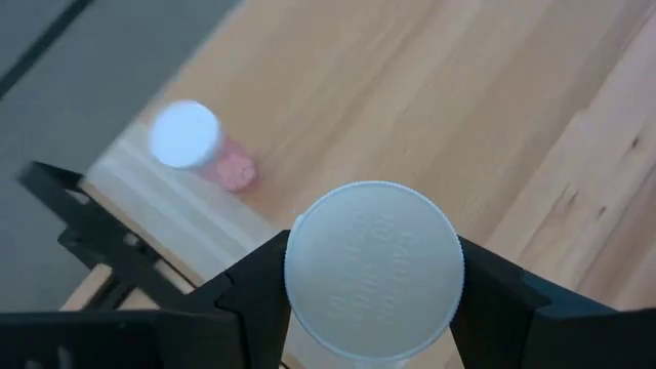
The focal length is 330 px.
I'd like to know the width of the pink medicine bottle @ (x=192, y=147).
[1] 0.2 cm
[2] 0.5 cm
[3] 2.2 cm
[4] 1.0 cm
3
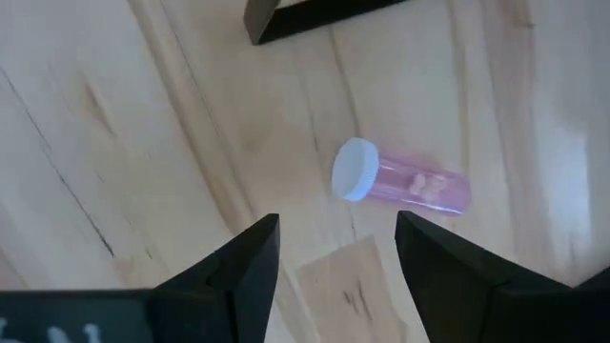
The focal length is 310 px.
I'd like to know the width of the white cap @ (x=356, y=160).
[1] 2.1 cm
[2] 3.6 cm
1
